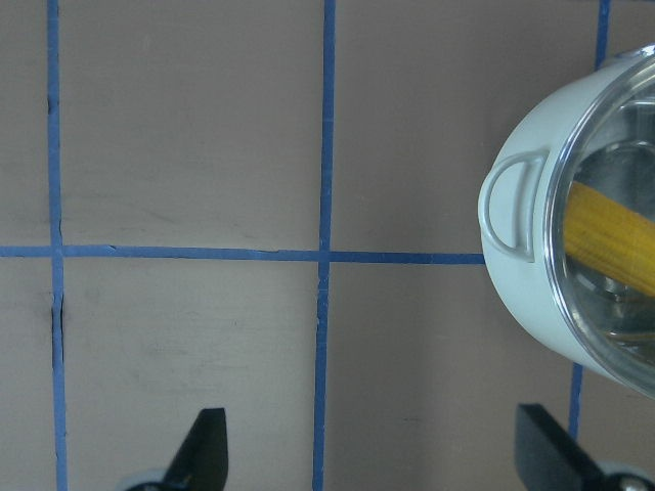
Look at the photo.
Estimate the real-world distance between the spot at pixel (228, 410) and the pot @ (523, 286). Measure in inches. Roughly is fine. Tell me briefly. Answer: Best guess: 11 inches.
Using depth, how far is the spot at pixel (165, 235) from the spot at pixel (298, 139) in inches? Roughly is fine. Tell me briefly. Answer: About 6 inches.
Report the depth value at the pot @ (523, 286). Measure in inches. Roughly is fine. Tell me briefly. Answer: About 13 inches.
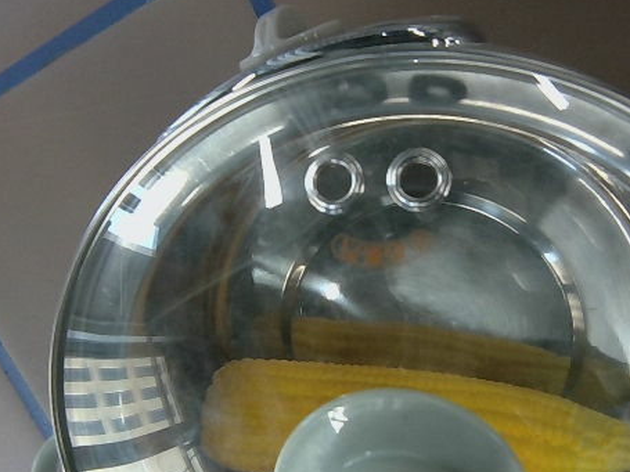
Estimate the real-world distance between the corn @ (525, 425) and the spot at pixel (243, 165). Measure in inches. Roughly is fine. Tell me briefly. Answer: Best guess: 6 inches.
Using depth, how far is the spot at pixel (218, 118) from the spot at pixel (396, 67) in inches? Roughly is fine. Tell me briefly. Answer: About 2 inches.
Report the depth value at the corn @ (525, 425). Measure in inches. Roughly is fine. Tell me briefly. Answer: About 9 inches.
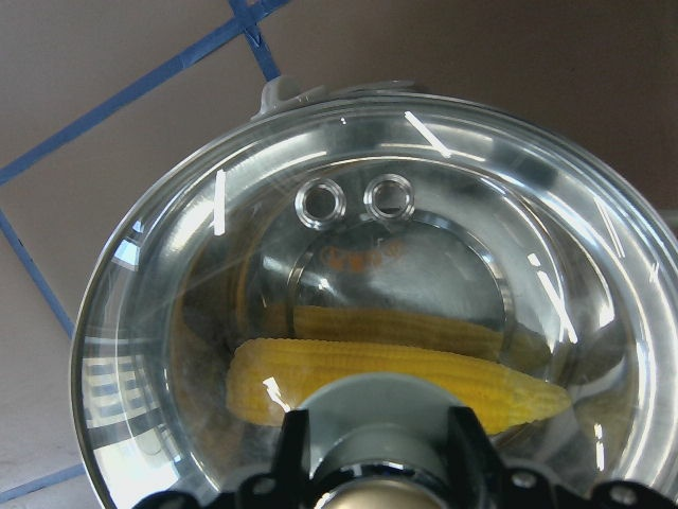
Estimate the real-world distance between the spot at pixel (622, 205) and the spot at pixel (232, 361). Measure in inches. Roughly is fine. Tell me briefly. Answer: Best guess: 8 inches.
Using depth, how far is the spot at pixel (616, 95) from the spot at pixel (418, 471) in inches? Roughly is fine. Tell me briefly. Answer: About 10 inches.
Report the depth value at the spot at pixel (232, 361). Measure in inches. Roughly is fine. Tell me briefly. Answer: About 10 inches.
